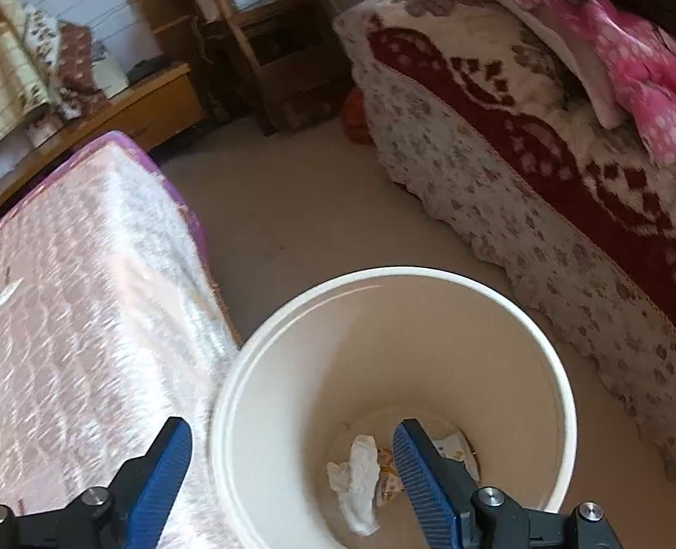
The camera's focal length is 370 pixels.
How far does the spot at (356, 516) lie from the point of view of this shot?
It's roughly 374 millimeters from the lens.
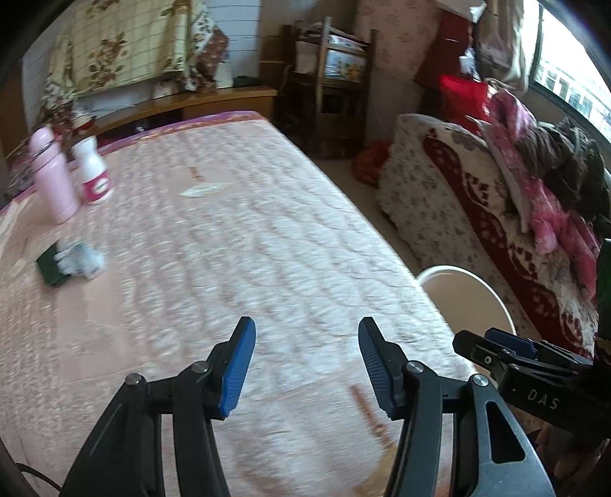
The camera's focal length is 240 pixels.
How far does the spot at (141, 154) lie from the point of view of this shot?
It's roughly 371 millimeters from the lens.
